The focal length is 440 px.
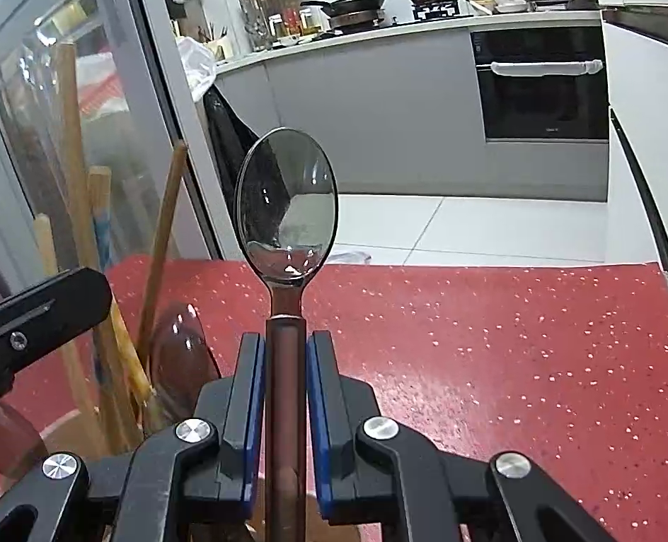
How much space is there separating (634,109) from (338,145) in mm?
1556

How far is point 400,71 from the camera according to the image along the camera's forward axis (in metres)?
1.702

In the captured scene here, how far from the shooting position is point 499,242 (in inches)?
60.55

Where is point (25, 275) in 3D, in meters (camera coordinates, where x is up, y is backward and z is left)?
(-0.028, -0.999, 0.855)

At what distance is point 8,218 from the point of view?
0.917m

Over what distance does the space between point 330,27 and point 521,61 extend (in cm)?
111.5

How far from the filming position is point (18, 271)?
38.71 inches

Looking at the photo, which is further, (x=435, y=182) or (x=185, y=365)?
(x=435, y=182)

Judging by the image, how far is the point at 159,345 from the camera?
153 mm

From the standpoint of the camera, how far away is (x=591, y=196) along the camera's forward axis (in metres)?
1.590

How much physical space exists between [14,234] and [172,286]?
0.750 metres

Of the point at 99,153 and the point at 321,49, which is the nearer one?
the point at 99,153

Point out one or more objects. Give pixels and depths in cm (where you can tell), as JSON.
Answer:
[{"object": "chopstick", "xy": [75, 151]}, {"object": "metal spoon", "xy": [289, 208], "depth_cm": 13.3}]

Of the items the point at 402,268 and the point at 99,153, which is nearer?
the point at 402,268

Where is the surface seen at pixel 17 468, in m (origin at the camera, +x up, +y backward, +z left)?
(-0.095, -0.144, 0.139)

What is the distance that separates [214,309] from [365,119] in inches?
64.04

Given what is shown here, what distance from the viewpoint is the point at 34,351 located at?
0.315 ft

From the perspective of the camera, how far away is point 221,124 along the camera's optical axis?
34.58 inches
